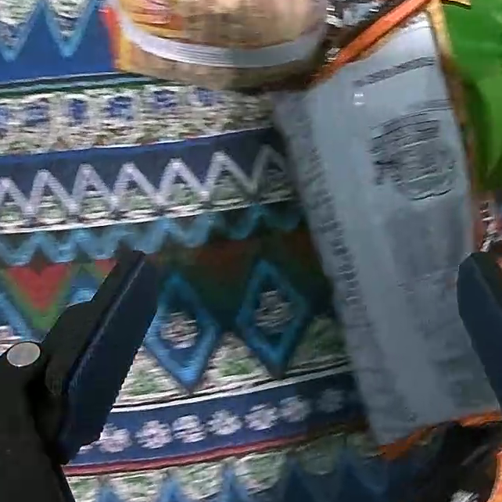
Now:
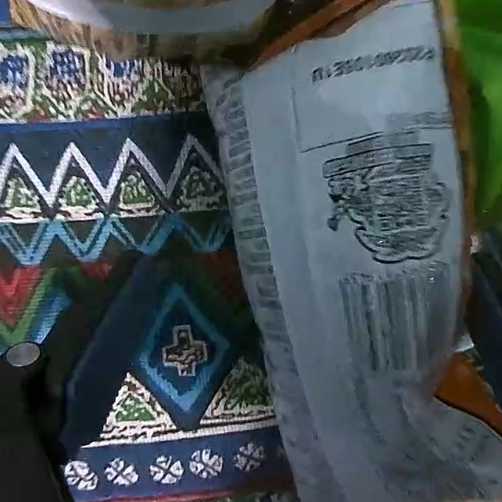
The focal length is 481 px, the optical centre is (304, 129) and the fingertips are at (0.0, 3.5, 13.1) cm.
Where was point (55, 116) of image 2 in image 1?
[162, 138]
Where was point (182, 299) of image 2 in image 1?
[268, 270]
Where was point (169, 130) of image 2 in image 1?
[249, 142]
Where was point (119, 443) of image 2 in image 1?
[222, 396]
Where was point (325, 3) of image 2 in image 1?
[356, 35]
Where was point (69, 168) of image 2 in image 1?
[175, 177]
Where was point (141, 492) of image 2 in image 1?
[240, 440]
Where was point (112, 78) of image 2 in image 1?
[202, 108]
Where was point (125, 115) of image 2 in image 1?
[215, 134]
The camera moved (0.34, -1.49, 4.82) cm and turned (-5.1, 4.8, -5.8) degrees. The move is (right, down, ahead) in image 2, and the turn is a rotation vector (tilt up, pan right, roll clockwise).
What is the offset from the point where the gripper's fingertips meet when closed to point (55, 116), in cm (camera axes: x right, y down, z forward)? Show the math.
In image 1: (162, 138)
Lens distortion: too large to triangulate
Depth: about 13.1 cm
Right of the camera: about -7.5 cm
Down from the camera: about -0.4 cm
Offset = (right, down, depth) - fingertips = (-7.5, -0.4, 13.1) - (0.0, 3.5, 13.1) = (-7.5, -3.9, 0.0) cm
Between the fingers? no
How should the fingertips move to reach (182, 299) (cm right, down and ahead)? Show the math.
In image 1: (268, 270)
Lens distortion: too large to triangulate
Depth: about 13.5 cm
Right of the camera: about -3.7 cm
Down from the camera: about 5.1 cm
Offset = (right, down, depth) - fingertips = (-3.7, 5.1, 13.5) - (0.0, 3.5, 13.1) = (-3.7, 1.6, 0.4) cm
Between the fingers? maybe
